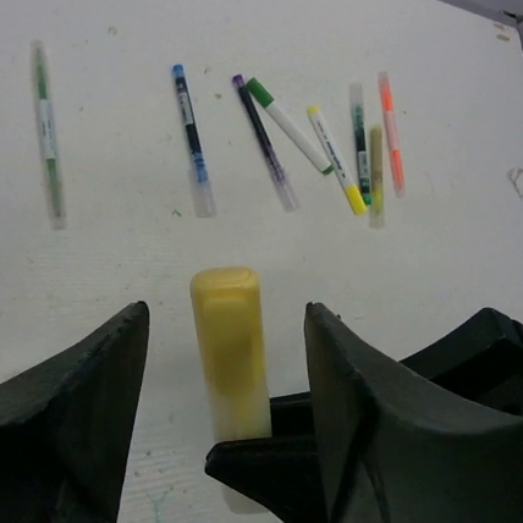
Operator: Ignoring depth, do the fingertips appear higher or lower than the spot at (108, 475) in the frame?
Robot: In the frame, the fingertips appear higher than the spot at (108, 475).
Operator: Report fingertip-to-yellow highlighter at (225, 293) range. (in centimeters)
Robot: About 1.6 cm.
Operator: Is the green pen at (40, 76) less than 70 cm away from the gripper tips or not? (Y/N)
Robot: Y.
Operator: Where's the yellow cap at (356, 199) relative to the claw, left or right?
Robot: Pretty sure it's right.
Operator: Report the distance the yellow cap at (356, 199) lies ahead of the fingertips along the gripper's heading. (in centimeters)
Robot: 27.5 cm.
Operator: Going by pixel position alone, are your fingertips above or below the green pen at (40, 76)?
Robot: The fingertips appear below the green pen at (40, 76) in the camera image.
